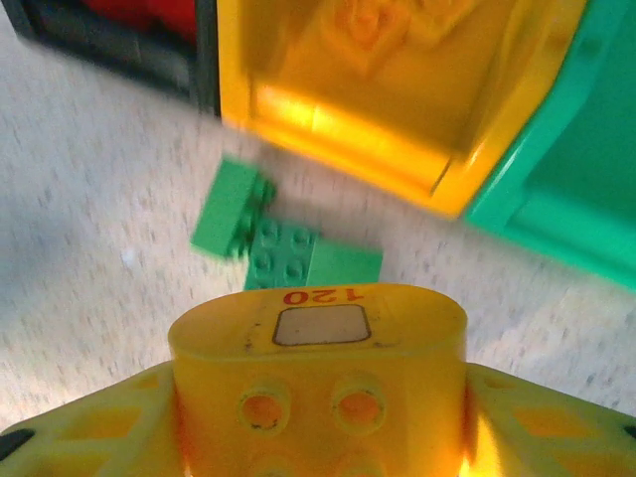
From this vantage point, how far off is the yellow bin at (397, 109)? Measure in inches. approx. 8.0 inches
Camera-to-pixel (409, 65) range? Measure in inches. approx. 8.0 inches
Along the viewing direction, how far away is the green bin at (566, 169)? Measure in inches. approx. 7.6 inches
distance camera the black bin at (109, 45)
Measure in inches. approx. 7.3 inches
